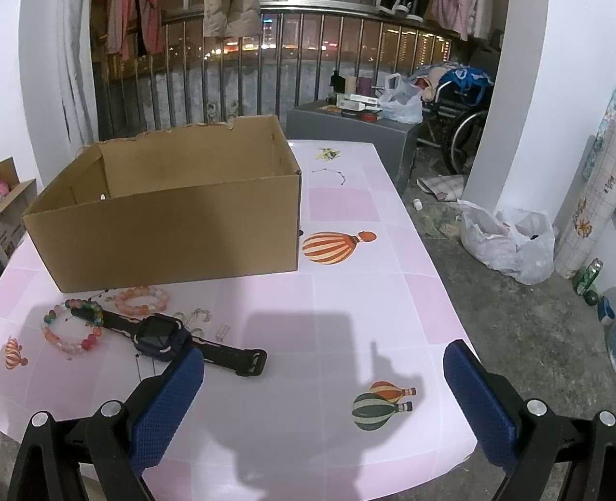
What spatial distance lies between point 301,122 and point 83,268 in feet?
4.015

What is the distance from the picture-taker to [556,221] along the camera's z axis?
3.814ft

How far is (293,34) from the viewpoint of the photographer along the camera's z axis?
73.60 inches

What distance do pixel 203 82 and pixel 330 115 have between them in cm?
152.4

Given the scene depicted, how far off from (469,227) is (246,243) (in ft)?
3.828

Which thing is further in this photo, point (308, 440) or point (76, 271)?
point (76, 271)

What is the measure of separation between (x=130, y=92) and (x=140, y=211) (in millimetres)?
2628

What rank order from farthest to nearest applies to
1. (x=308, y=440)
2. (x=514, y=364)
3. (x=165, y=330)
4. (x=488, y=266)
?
(x=488, y=266) → (x=514, y=364) → (x=165, y=330) → (x=308, y=440)

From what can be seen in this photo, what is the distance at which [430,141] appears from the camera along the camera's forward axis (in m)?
1.710

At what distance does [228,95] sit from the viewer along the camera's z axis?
2.171 m

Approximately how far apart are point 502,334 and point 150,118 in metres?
2.900

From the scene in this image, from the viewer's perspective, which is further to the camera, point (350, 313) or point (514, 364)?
point (514, 364)

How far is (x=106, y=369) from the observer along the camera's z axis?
0.683 ft

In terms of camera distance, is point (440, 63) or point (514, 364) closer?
point (514, 364)

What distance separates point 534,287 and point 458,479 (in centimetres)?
91.8

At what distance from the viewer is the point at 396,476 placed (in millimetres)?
159

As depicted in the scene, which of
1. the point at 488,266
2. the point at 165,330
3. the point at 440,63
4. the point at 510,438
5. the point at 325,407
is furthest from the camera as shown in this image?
the point at 440,63

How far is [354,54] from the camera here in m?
1.978

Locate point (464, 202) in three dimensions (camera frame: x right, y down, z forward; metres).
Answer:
(0.689, -0.218, 1.166)

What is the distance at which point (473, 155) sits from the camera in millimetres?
1606

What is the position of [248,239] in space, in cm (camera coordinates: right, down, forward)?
(-5.7, -1.1, 28.0)

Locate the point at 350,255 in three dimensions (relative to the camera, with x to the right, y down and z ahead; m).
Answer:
(0.050, 0.006, 0.344)

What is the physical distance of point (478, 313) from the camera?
926mm
